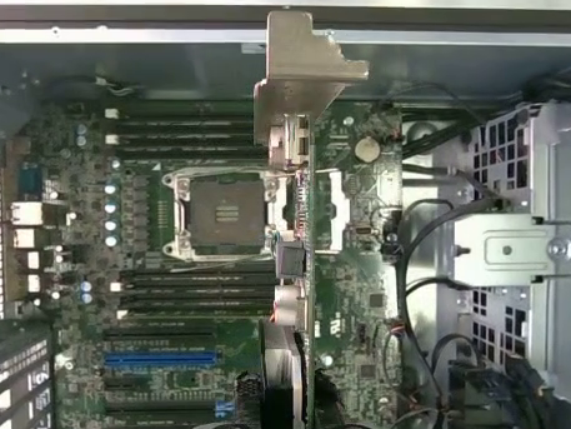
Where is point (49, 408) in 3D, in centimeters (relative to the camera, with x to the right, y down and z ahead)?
(-18.8, 15.4, 37.3)

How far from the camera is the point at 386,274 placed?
40.6 cm

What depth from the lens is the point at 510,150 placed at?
0.365 meters

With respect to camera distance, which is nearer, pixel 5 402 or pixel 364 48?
pixel 364 48

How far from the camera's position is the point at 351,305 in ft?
1.322

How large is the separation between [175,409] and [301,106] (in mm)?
325

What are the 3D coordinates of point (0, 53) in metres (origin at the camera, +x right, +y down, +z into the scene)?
(-0.156, -0.088, 0.266)

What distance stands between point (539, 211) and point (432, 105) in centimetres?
13.1

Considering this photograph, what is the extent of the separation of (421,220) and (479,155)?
0.070 meters

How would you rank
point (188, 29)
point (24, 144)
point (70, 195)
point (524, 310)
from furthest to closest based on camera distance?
point (70, 195)
point (24, 144)
point (524, 310)
point (188, 29)

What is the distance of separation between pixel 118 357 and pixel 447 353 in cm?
27.3

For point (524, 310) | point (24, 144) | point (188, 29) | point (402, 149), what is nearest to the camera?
point (188, 29)

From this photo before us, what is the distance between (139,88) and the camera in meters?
0.372

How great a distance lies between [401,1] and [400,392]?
0.328 m

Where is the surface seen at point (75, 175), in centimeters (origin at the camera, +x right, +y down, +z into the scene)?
(-16.8, -3.1, 38.8)

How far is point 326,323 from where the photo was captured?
1.314 feet

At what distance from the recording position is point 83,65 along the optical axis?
0.990ft

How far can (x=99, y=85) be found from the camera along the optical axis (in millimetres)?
352

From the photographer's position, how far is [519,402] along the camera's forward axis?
33.2 cm

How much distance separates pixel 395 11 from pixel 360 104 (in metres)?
0.149

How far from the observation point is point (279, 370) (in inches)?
5.29

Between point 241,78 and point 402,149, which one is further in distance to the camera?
point 402,149

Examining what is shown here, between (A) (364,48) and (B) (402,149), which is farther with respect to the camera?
(B) (402,149)
